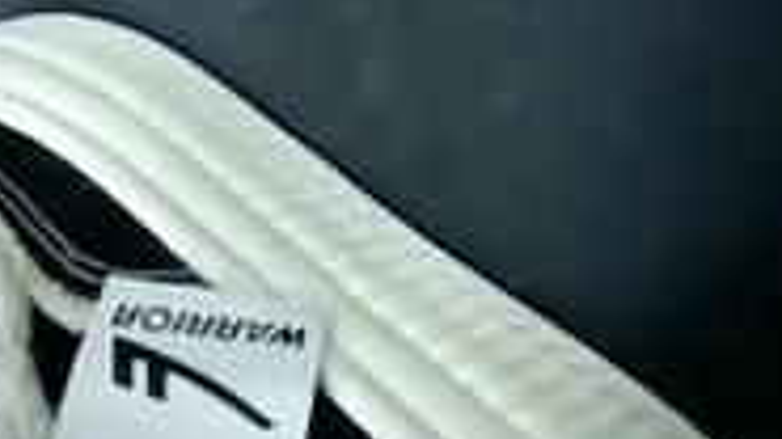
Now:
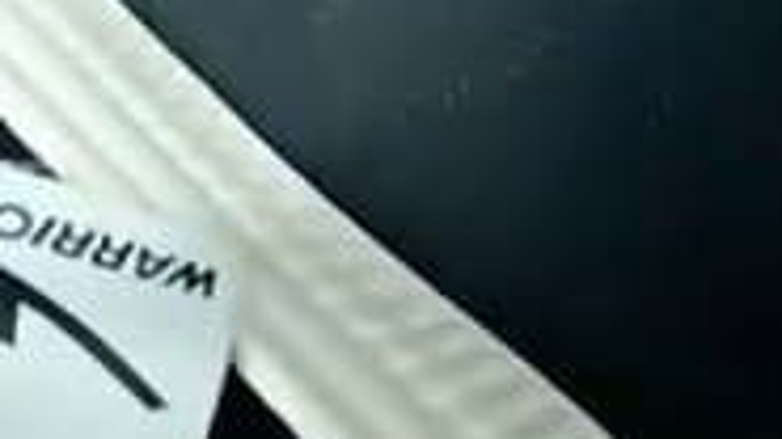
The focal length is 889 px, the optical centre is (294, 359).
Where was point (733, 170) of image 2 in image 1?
[719, 162]
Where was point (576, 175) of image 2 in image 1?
[602, 184]
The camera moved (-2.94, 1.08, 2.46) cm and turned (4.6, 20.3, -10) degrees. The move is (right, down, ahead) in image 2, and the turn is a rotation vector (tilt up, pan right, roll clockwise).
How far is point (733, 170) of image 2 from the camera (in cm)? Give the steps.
Match in image 1: (719, 162)
Lens distortion: too large to triangulate
Estimated depth ≈ 8.4 cm
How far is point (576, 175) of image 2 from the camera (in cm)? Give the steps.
Match in image 1: (602, 184)
Lens distortion: too large to triangulate
Estimated depth ≈ 9.4 cm
